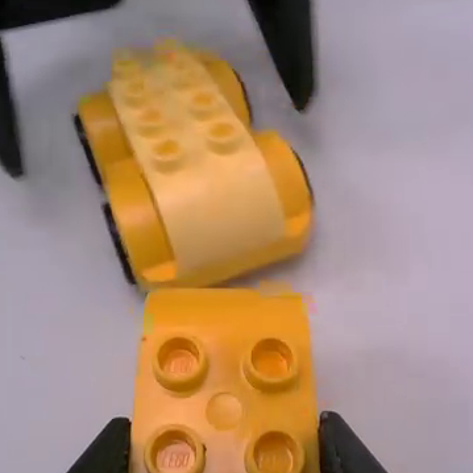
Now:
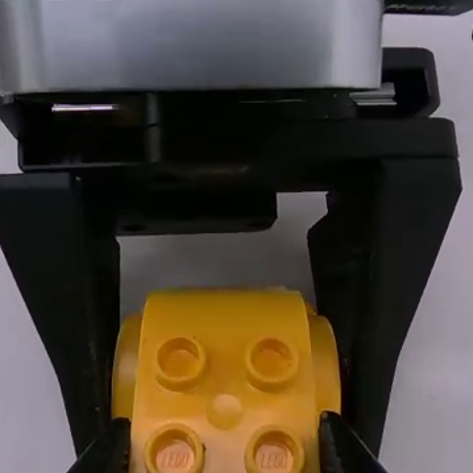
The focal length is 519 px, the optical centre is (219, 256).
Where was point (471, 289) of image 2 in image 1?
[359, 65]
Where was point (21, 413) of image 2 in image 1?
[36, 190]
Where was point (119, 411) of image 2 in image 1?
on the gripper
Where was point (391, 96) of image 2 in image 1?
out of view
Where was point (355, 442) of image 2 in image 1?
on the gripper
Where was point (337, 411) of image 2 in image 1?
on the gripper
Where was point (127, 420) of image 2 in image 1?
on the gripper
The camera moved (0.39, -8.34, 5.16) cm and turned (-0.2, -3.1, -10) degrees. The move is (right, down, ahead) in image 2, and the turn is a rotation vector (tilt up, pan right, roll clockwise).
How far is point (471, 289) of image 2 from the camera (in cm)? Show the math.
Match in image 1: (359, 65)
Lens distortion: small
Corrected for the turn = (359, 65) rotated by (0.2, 3.1, 10) degrees = (422, 90)
Parallax in y = 90 - 289 = -199 px
Pixels from centre = 90 - 256 = -166 px
Depth = (focal length * move down - pixels from centre * move ahead) / parallax = (519 * (-8.34) - (-166) * 5.16) / (-199) = (-4328.46 - (-856.56)) / (-199) = -3471.9 / (-199) = 17.4 cm
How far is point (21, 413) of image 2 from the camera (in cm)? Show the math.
Match in image 1: (36, 190)
Lens distortion: small
Corrected for the turn = (36, 190) rotated by (0.2, 3.1, 10) degrees = (81, 161)
Parallax in y = 161 - 413 = -252 px
Pixels from centre = 161 - 256 = -95 px
Depth = (focal length * move down - pixels from centre * move ahead) / parallax = (519 * (-8.34) - (-95) * 5.16) / (-252) = (-4328.46 - (-490.2)) / (-252) = -3838.26 / (-252) = 15.2 cm
